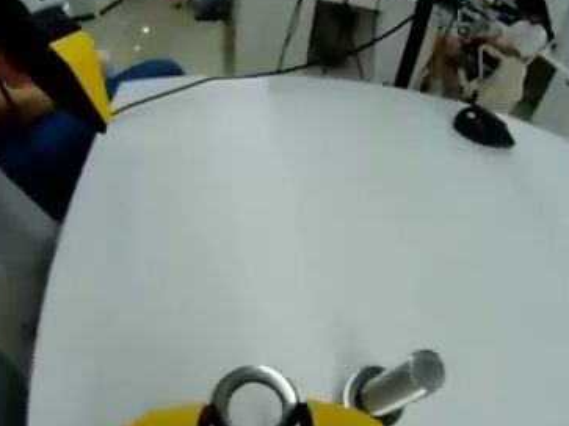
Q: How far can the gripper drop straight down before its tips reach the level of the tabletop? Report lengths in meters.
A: 0.041
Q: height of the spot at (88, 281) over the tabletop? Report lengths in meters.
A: 0.000
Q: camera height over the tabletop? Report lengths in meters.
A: 0.179
